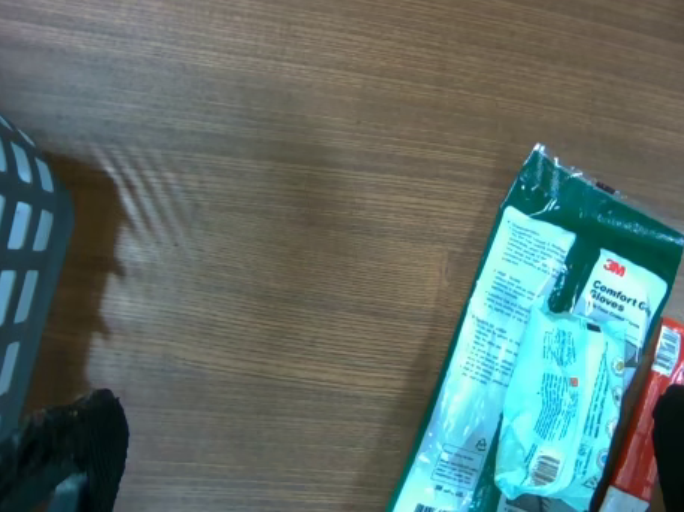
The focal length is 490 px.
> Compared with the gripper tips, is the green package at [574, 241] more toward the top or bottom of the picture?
Top.
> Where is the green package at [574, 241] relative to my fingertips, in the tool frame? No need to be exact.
Right by 12 centimeters, down by 7 centimeters, forward by 22 centimeters.
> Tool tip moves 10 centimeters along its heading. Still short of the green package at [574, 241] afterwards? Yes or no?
Yes.
